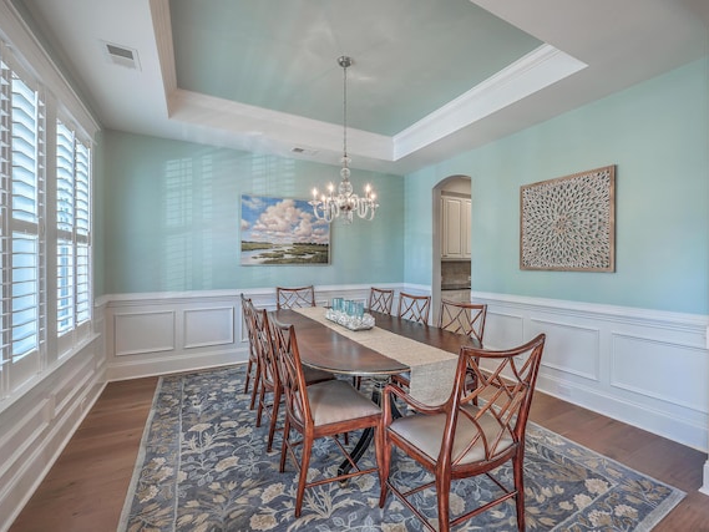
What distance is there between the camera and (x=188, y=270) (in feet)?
13.6

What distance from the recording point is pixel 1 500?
5.63 ft

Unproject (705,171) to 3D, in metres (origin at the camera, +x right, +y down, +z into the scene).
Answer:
(2.39, -0.64, 2.27)

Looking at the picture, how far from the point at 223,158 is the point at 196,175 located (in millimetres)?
375

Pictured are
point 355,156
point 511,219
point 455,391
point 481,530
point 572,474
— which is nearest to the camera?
point 455,391

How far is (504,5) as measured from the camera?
74.4 inches

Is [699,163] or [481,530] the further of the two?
[699,163]

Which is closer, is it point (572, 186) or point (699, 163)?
point (699, 163)

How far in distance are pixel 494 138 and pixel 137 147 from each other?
12.7 ft

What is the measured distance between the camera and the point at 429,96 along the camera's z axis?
342cm

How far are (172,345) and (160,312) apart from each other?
405mm

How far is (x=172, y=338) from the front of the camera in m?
4.06

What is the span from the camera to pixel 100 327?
11.7ft

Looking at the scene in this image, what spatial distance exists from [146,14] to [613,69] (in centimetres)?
303

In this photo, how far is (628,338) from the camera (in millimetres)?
2717

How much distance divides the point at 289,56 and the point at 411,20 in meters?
1.01

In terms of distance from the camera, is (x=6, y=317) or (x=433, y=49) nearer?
(x=6, y=317)

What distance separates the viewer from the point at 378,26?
2416mm

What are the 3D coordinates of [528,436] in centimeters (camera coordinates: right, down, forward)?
(128, 125, 250)

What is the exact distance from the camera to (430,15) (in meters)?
2.29

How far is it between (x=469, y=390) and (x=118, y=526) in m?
2.16

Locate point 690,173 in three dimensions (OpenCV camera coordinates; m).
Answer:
(2.37, -0.65, 2.35)

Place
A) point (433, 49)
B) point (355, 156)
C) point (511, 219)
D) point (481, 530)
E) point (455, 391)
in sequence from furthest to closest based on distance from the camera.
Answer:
point (355, 156) > point (511, 219) > point (433, 49) > point (481, 530) > point (455, 391)
